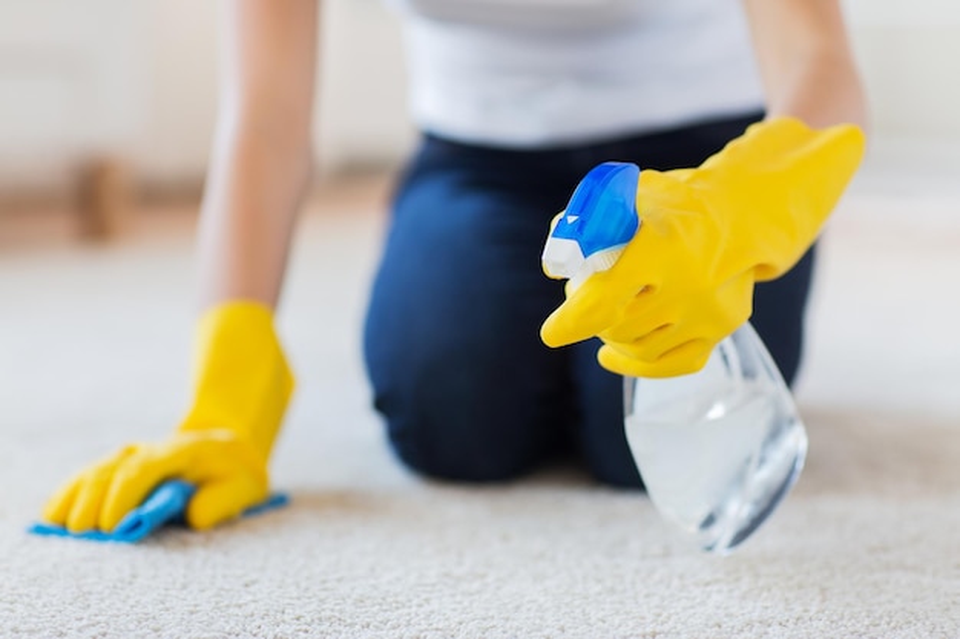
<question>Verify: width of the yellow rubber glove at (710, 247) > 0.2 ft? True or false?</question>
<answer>True</answer>
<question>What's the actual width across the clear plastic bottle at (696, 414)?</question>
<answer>0.4 ft</answer>
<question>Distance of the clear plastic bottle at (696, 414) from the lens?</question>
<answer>4.7 ft</answer>
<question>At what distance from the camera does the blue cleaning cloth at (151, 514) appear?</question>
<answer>4.6 ft</answer>
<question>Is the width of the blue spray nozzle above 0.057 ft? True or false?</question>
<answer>True</answer>
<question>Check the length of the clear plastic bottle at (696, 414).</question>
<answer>0.9 ft</answer>
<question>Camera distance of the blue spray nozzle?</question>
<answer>3.9 ft</answer>
